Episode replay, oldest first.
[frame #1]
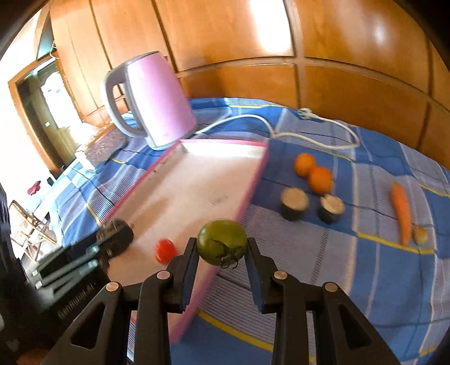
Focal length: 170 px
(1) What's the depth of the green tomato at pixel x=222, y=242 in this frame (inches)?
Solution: 4 inches
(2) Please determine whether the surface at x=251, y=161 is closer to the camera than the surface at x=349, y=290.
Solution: no
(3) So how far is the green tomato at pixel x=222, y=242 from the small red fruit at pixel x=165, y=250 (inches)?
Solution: 4 inches
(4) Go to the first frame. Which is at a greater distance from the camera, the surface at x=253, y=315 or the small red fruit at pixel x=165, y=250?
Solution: the small red fruit at pixel x=165, y=250
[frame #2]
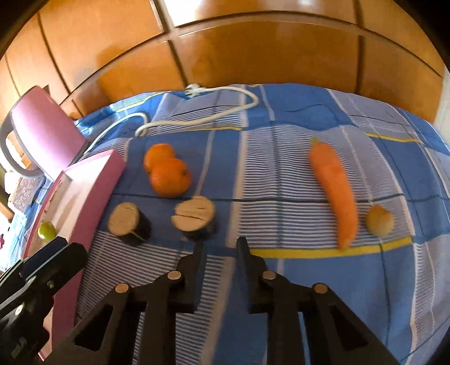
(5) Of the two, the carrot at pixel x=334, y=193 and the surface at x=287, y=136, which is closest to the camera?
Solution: the carrot at pixel x=334, y=193
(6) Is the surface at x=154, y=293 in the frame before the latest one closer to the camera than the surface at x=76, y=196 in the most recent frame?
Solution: yes
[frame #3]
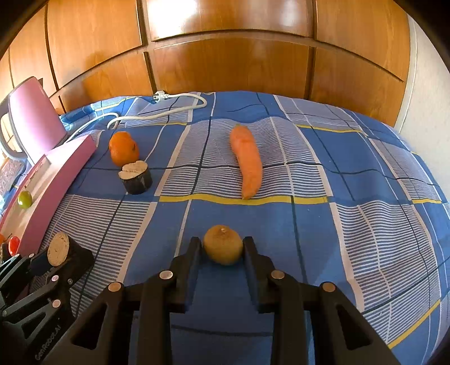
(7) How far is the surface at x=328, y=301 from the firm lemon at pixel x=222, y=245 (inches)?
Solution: 3 inches
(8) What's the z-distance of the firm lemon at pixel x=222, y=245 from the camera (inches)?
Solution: 4 inches
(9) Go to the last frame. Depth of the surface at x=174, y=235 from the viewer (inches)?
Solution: 5 inches
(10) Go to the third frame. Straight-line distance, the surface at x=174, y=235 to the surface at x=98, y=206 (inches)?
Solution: 4 inches
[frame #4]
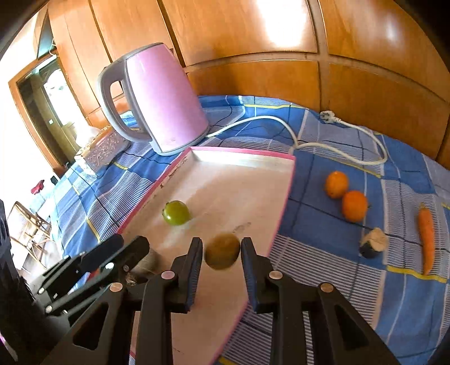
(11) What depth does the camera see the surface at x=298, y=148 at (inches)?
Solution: 10 inches
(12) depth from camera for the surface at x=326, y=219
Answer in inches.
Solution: 7 inches
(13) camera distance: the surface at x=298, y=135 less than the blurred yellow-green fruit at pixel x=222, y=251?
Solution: no
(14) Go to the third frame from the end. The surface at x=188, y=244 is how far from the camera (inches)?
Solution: 5 inches
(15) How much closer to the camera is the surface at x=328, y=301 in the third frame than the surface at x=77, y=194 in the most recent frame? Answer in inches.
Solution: 14 inches
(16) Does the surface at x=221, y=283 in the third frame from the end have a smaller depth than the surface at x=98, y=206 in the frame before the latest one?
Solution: yes
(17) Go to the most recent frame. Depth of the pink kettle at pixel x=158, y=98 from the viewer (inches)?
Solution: 11 inches
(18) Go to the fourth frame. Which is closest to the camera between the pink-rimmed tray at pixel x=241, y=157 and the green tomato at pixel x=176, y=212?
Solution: the green tomato
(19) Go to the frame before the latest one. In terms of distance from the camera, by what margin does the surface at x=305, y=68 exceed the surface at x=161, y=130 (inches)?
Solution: 2 inches
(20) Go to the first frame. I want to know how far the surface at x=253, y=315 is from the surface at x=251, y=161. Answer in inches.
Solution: 9 inches
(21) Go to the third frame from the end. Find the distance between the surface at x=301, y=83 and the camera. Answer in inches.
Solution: 11 inches
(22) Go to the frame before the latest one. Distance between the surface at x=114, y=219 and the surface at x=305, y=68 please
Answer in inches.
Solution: 19 inches
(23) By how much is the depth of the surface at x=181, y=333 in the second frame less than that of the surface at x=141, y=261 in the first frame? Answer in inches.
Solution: 4 inches
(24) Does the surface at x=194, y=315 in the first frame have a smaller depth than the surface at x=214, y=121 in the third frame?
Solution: yes
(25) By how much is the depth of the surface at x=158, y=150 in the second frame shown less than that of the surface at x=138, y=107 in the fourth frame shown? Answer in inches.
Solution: 4 inches
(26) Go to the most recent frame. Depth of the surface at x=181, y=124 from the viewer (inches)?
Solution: 12 inches
